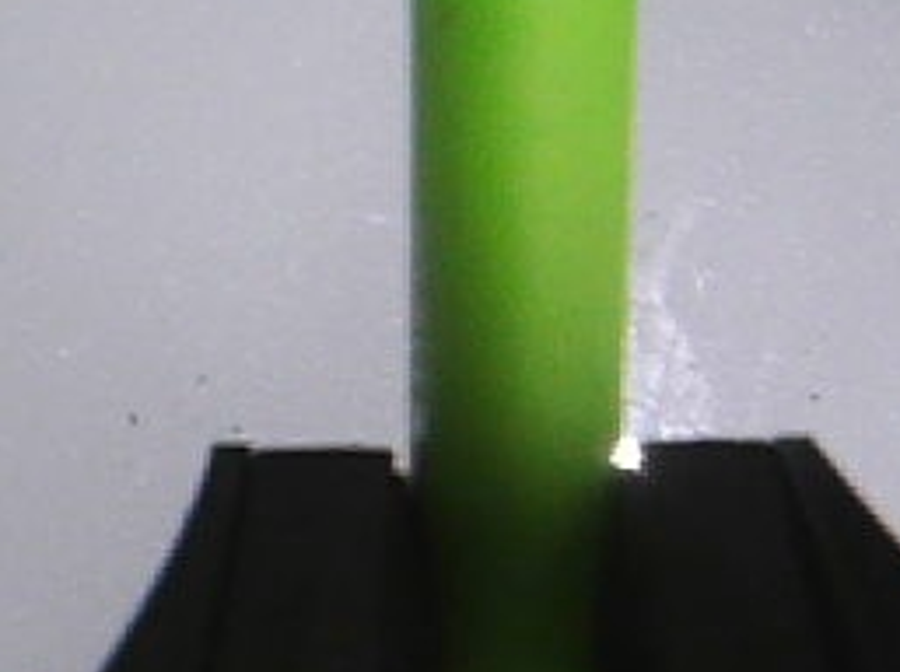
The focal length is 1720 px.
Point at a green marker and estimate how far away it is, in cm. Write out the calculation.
Location: (523, 362)
Edges: (411, 384), (625, 384)
Span in pixels = 625 − 411 = 214 px
True span ≈ 1.4 cm
Distance from the camera = focal length × true span / span in pixels = 1720 × 1.4 / 214 = 11.3 cm
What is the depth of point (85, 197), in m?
0.319
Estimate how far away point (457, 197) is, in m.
0.105
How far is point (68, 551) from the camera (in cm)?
27.2
